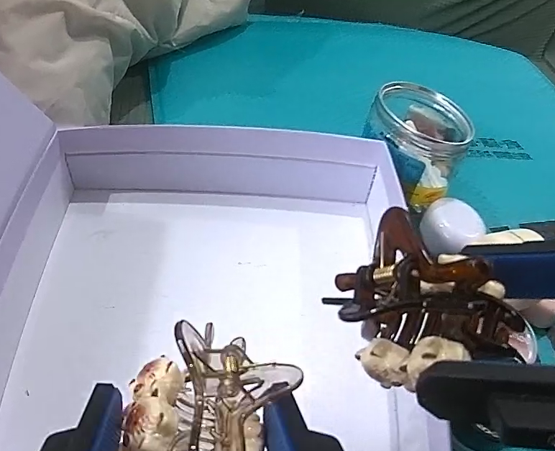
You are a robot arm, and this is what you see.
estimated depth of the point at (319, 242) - 28.8 cm
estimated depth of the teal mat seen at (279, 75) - 45.3 cm
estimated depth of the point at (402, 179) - 29.6 cm
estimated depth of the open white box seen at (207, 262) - 26.7 cm
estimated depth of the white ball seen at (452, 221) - 28.8 cm
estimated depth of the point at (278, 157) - 28.8 cm
